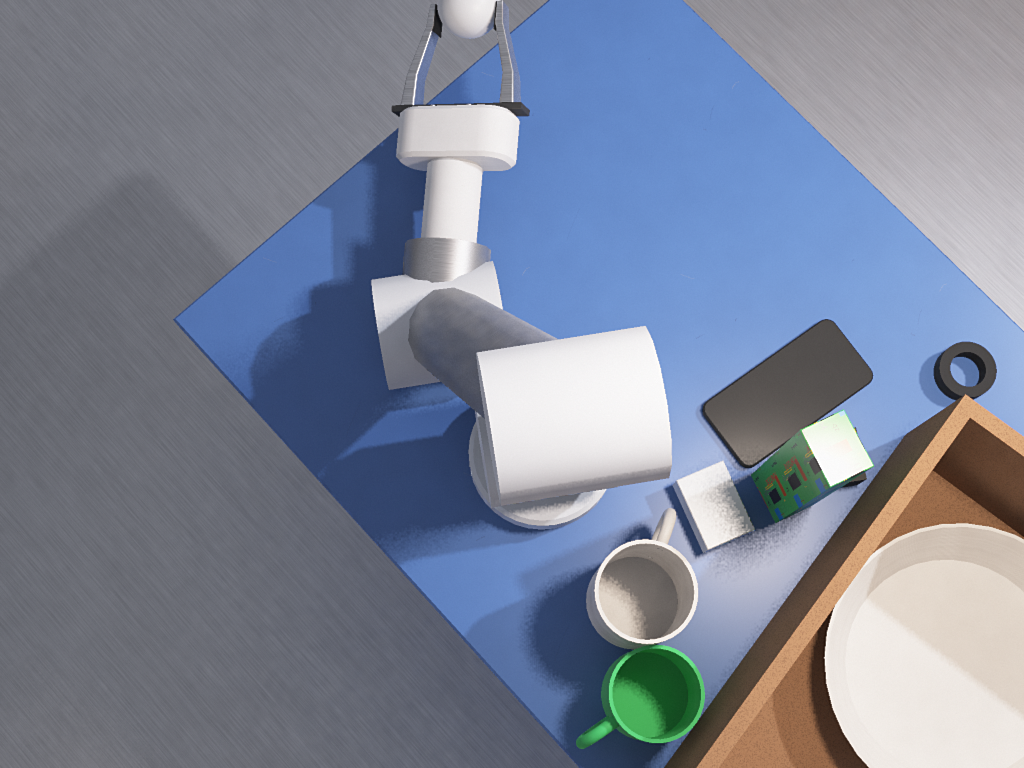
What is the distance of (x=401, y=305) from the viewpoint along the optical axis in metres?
1.224

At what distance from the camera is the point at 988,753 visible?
1.245 m

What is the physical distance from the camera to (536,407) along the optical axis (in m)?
0.867

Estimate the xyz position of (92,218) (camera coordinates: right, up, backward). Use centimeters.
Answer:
(-60.6, 23.9, -210.7)

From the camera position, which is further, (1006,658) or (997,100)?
(997,100)

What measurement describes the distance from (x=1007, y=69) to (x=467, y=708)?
1.227 m

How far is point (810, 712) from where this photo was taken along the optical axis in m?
1.254

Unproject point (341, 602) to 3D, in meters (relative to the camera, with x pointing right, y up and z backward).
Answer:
(-0.233, -0.298, -1.992)

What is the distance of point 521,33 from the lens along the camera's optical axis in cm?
139.2

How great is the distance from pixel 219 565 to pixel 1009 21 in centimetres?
141.0

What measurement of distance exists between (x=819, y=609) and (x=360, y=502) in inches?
16.39

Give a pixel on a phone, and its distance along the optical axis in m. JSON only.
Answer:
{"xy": [787, 393], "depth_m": 1.310}

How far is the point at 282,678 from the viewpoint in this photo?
6.459ft

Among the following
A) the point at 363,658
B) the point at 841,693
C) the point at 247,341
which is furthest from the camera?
the point at 363,658

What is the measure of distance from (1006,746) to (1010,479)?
0.237m

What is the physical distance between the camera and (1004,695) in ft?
4.119

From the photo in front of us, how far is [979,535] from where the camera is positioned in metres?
1.252
